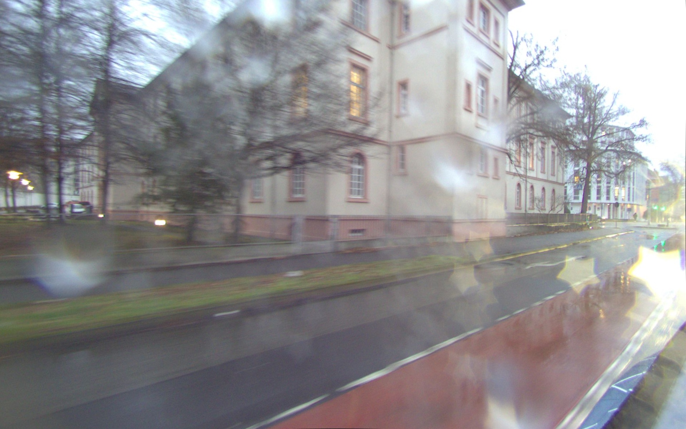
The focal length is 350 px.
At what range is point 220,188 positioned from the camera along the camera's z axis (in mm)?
13954

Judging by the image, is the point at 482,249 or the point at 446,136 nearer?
the point at 482,249

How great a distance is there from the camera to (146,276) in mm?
7409

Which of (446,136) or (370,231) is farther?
(370,231)

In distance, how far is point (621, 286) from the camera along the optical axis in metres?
7.45

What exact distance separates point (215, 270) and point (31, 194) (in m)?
96.1

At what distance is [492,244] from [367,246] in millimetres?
6347

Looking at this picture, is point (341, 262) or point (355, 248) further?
point (355, 248)

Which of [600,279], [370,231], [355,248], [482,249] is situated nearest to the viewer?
[600,279]

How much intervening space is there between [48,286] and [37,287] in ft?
0.56

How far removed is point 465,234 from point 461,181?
93.9 inches

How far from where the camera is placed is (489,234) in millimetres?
18404

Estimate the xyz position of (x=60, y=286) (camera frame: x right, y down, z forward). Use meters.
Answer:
(-5.08, 1.33, 6.48)

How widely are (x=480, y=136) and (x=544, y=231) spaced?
409 inches

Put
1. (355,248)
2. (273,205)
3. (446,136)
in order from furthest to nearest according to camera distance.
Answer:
1. (273,205)
2. (446,136)
3. (355,248)

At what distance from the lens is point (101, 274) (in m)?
7.46

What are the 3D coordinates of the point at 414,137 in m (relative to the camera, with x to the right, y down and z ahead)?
(3.73, -3.42, 17.41)

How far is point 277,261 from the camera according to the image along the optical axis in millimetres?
9514

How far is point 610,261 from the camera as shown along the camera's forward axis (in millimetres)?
11145

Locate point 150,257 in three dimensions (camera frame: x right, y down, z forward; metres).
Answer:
(-4.30, 1.04, 8.11)

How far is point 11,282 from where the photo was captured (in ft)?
21.6

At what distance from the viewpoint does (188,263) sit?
8641 mm

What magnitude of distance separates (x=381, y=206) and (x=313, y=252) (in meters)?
7.80
